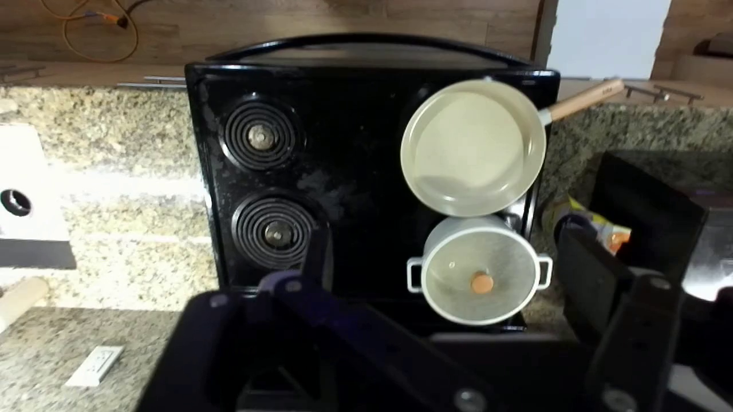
In this picture, how far from the camera is the lidded white pot at (481, 280)? -> around 934mm
How far from the camera would you say the stove at (354, 171) is? -> around 769mm
The point at (98, 292) is how far from the camera? -> around 953mm
Tell me the distance between the camera and the point at (369, 144). -> around 745mm
